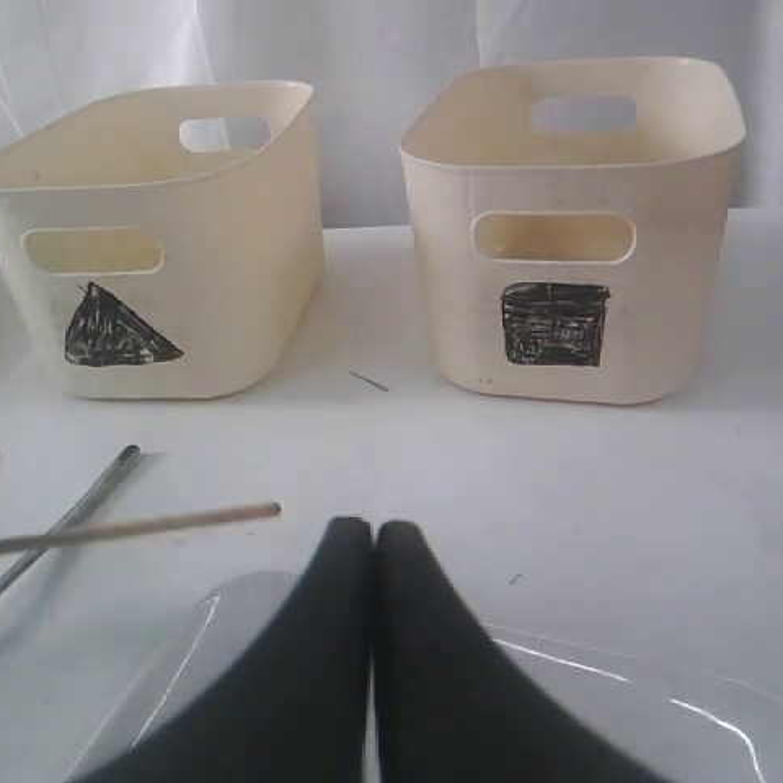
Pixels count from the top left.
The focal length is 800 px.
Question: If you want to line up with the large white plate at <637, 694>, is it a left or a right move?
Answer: Right.

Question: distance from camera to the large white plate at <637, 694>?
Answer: 282 mm.

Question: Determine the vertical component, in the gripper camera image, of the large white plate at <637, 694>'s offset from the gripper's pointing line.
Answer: Down: 133 mm.

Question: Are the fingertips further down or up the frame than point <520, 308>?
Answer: Down.

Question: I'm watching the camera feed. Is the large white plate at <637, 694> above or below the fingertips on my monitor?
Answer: Below.

